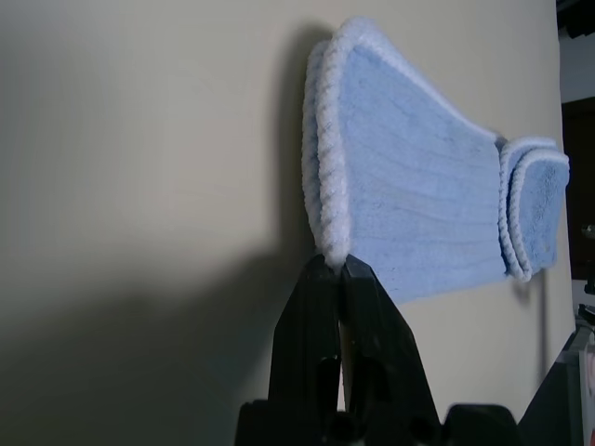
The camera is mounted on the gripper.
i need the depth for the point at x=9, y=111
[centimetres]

Roughly 7.2 cm from the viewpoint.

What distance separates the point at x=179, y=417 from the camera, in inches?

About 3.9 in.

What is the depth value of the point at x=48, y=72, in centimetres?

Somewhere near 7.7 cm.

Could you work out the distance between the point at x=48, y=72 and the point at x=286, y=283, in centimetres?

I'd say 8.9 cm.

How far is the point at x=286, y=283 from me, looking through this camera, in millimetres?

129 mm.

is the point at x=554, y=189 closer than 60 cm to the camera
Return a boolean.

true

